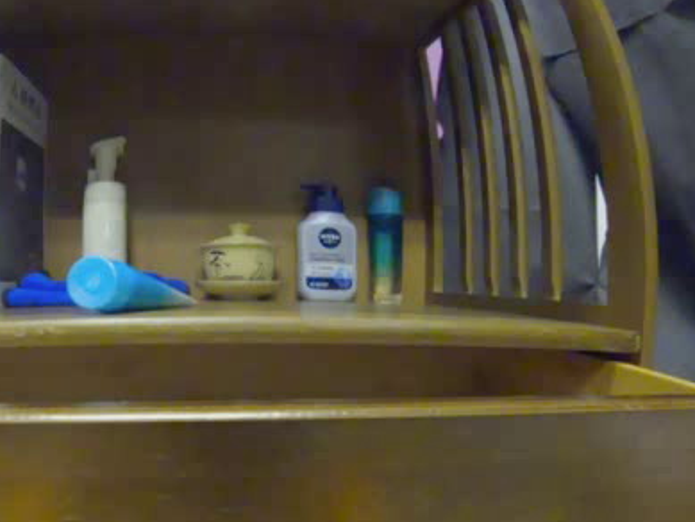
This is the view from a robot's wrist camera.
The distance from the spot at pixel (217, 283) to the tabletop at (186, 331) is 11 inches.
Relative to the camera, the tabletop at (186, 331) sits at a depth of 10 inches.
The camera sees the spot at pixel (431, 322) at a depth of 11 inches.
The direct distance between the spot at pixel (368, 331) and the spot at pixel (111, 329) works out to 5 inches.
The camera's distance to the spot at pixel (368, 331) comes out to 10 inches.
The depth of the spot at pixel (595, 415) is 6 inches.
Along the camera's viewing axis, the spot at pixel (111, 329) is 9 inches out.
